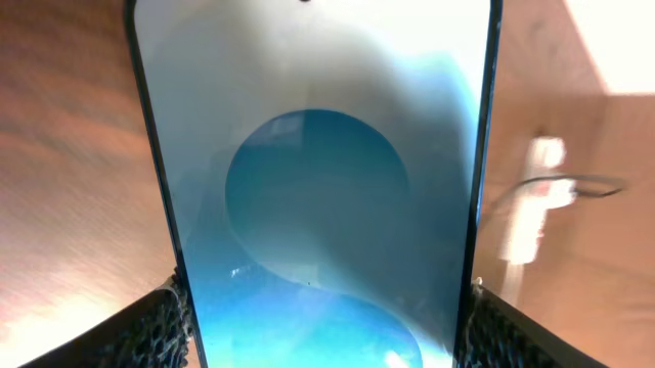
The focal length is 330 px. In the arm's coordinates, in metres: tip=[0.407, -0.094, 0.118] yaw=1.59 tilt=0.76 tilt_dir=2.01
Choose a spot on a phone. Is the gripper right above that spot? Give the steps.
Phone: pixel (317, 97)
Going straight down, the gripper lands at: (326, 301)
Gap right in the image ≈ -0.009 m
Gap up in the image ≈ 0.056 m
Image right, in the arm's axes = (cos(yaw), sin(yaw)) = (cos(1.59), sin(1.59)) = (-0.019, 1.000)
Image up, in the arm's axes = (-sin(yaw), cos(yaw)) = (-1.000, -0.019)
Move = gap right × image right + gap up × image up = -0.009 × (-0.019, 1.000) + 0.056 × (-1.000, -0.019) = (-0.056, -0.010) m
Target = tip + move = (0.407, -0.094) + (-0.056, -0.010) = (0.351, -0.104) m
Length of the move = √((-0.056)² + (-0.010)²) = 0.057 m
Lined up (within 0.02 m)? 0.057 ≥ 0.02, so no
